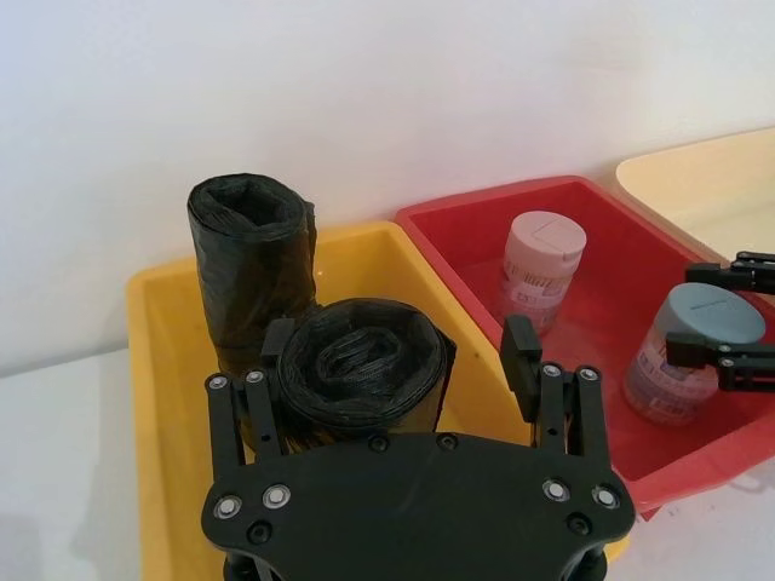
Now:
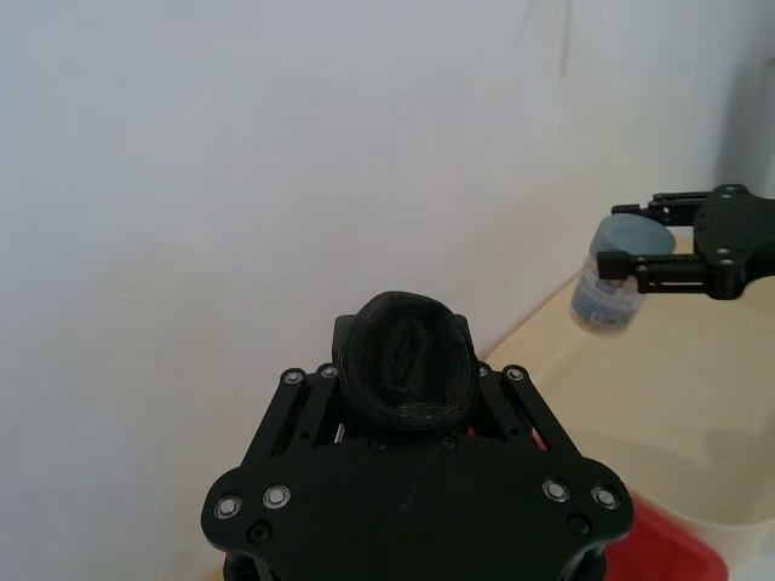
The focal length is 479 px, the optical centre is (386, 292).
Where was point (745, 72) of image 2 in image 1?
out of view
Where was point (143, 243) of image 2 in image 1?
out of view
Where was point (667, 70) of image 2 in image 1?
out of view
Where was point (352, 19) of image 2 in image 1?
out of view
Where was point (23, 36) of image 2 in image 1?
out of view
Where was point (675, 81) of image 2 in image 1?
out of view
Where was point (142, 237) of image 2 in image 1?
out of view
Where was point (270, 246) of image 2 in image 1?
out of view
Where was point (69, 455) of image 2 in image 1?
out of view
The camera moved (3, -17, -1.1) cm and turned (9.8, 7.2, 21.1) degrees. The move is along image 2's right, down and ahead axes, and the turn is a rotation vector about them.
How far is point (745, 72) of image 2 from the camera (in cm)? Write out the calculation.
In image 1: out of view, so can't triangulate
Depth ~ 83.8 cm
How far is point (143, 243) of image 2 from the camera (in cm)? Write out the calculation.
In image 1: out of view, so can't triangulate
Depth ~ 24.6 cm
